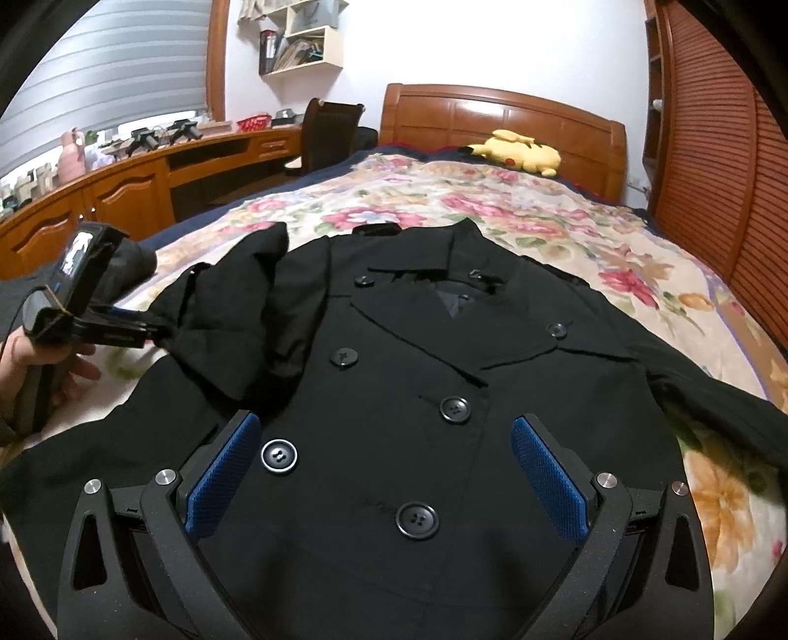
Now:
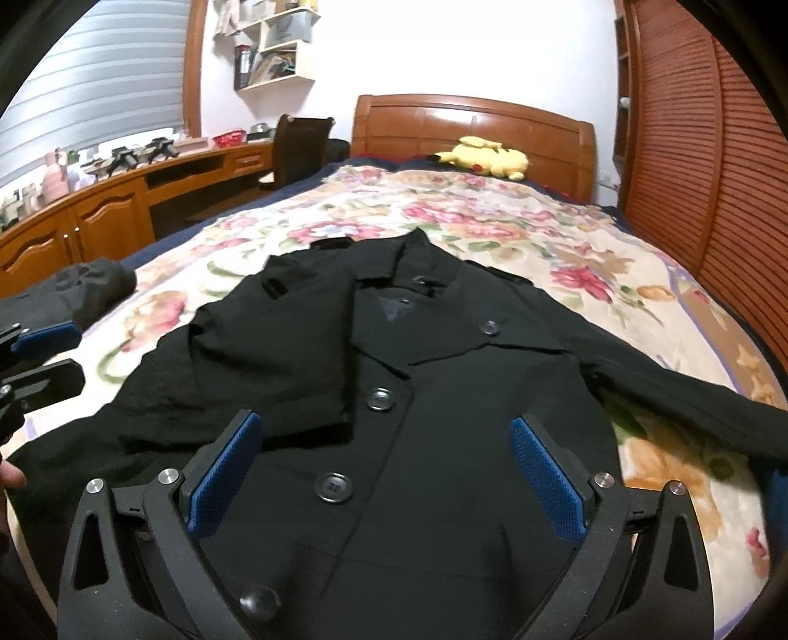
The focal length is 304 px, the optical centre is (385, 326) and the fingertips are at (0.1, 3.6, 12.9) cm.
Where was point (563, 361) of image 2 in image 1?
[631, 370]
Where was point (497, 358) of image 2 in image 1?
[567, 364]
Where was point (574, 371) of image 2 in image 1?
[642, 382]
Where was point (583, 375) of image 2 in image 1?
[651, 386]
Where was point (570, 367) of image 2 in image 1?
[638, 376]
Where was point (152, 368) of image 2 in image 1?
[172, 364]
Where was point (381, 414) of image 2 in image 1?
[456, 426]
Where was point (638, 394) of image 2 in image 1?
[704, 408]
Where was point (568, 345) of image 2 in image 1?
[635, 354]
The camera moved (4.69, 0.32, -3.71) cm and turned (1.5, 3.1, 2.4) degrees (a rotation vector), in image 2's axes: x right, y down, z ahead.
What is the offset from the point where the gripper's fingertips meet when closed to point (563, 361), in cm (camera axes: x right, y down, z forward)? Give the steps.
Same point in image 1: (631, 370)
Lens distortion: too large to triangulate
Depth by eye ≈ 26.8 cm
Right of the camera ≈ 17.9 cm
Down from the camera ≈ 3.5 cm
From the fingertips = (right, down, depth) - fingertips = (17.9, 3.5, 26.8) - (0.1, 3.6, 12.9) = (17.8, -0.1, 13.9) cm
Between the fingers? no
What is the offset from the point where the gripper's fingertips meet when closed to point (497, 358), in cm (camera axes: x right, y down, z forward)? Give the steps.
Same point in image 1: (567, 364)
Lens distortion: too large to triangulate
Depth by eye ≈ 29.4 cm
Right of the camera ≈ 11.4 cm
Down from the camera ≈ 3.2 cm
From the fingertips = (right, down, depth) - fingertips = (11.4, 3.2, 29.4) - (0.1, 3.6, 12.9) = (11.3, -0.4, 16.5) cm
Between the fingers? no
